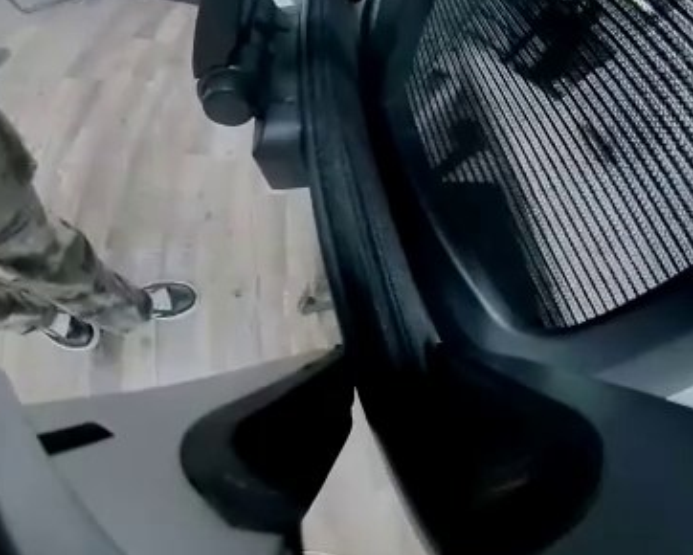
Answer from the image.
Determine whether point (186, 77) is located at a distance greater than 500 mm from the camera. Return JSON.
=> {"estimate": true}
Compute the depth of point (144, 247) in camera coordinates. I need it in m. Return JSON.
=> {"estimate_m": 0.813}
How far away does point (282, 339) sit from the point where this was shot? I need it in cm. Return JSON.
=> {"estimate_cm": 92.4}
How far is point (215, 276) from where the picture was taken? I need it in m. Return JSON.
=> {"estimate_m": 0.885}
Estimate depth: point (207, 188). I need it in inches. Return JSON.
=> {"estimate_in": 36.4}
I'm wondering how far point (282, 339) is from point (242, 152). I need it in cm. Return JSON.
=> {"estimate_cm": 67.9}
